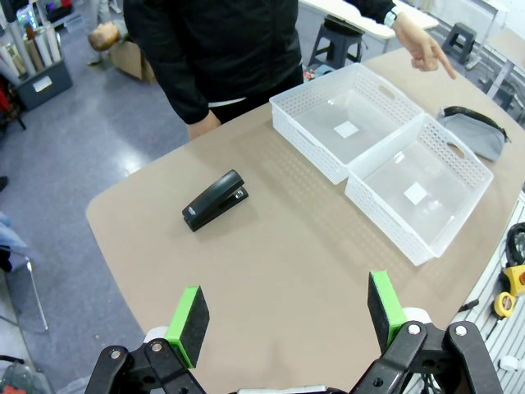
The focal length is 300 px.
Please tell me the depth of the grey pouch at (480,133) as seen from the camera.
~61.1 centimeters

What is the maximum extent of the black stapler at (226,192)?
~11.6 centimeters

Which is closer to the camera if you compare the smaller basket at (420,182) and the cardboard box at (126,57)?
the smaller basket

